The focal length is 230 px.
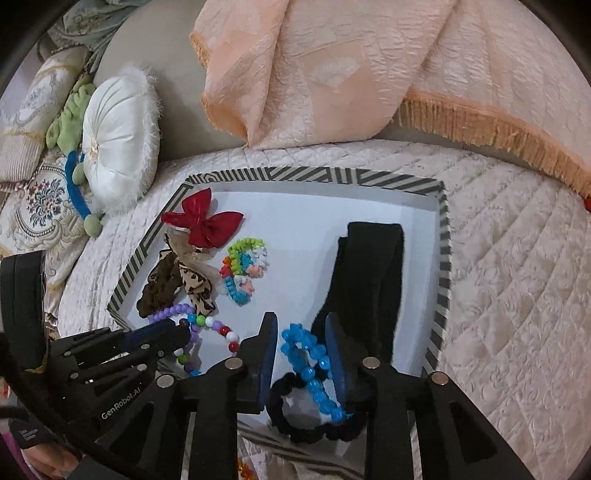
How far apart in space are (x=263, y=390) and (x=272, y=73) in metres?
0.35

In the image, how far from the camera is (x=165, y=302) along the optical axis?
211mm

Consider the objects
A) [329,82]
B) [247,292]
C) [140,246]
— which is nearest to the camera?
[247,292]

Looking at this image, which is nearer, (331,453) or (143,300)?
(331,453)

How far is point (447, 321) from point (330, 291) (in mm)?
79

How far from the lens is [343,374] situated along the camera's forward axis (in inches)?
2.97

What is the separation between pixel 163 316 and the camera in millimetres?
211

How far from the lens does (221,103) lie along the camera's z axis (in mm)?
279

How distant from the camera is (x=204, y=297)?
7.79 inches

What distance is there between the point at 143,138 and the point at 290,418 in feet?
1.67

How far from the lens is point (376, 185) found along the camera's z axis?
0.642ft

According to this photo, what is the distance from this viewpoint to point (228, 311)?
19.7 centimetres

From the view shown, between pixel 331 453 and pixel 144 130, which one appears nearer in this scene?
pixel 331 453

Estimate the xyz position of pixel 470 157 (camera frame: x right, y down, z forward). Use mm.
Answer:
(221, -134, 206)

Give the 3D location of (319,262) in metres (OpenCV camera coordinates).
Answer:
(0.019, 0.000, 0.195)

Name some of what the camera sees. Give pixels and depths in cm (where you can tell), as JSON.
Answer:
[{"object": "blue bead bracelet", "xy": [304, 363]}, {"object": "black scrunchie", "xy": [316, 432], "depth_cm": 11.6}]

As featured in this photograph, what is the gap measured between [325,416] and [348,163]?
267mm

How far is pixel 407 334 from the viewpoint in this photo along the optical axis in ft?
0.47
